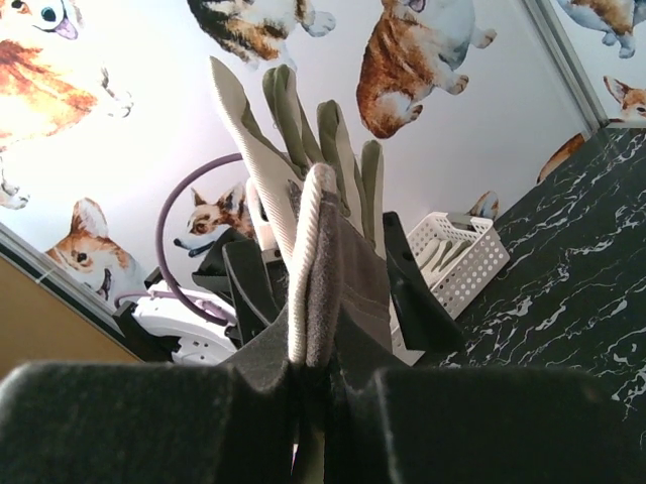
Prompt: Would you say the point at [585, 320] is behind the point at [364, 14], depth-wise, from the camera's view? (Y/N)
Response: N.

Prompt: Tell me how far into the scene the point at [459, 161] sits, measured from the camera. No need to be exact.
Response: 84cm.

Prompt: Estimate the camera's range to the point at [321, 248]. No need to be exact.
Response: 9cm.

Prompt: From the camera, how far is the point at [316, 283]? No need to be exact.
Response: 9cm.

